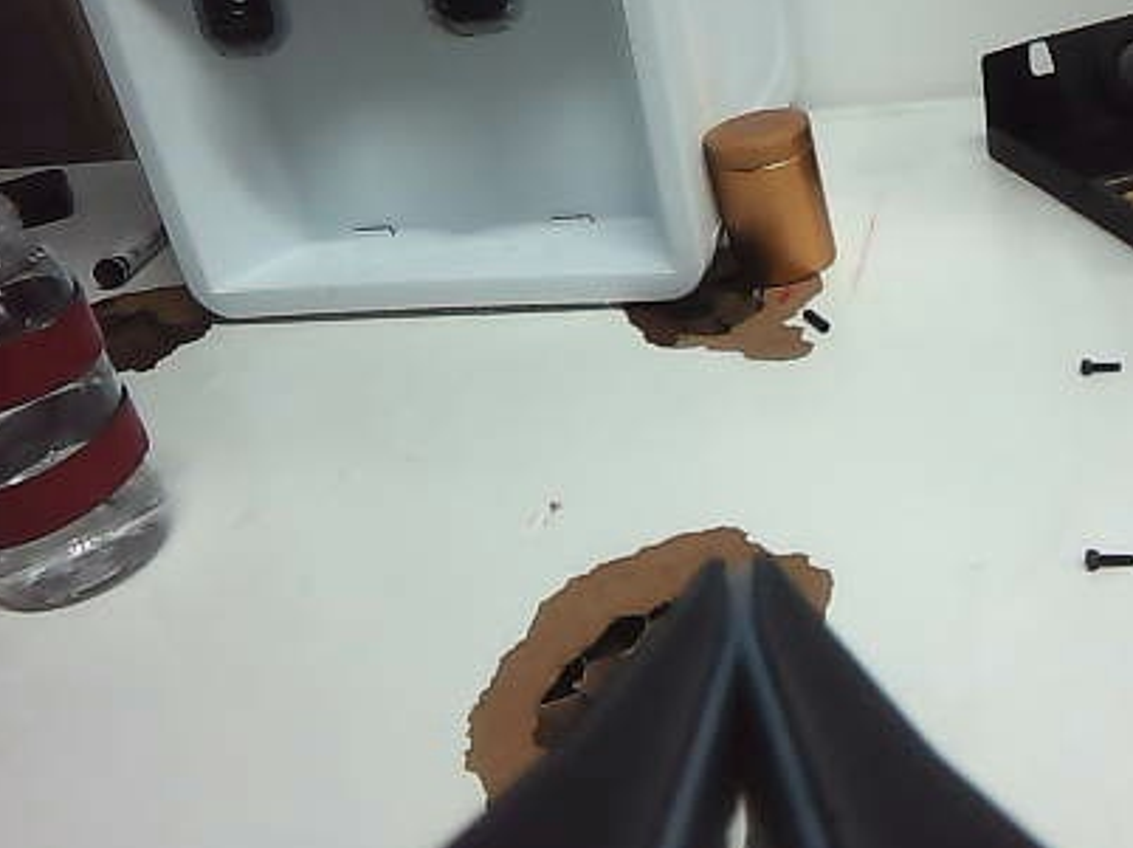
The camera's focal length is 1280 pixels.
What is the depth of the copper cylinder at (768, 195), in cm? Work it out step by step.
Physical span ≈ 7.6 cm
Opposite edges: (752, 115), (787, 283)
Apparent span = √((787 - 752)² + (283 - 115)²) = 172 px
Distance from the camera = focal length · physical span / apparent span = 1280 · 7.6 / 172 = 56.6 cm
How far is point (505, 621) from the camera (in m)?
0.39
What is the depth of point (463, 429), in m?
0.49
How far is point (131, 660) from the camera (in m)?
0.40
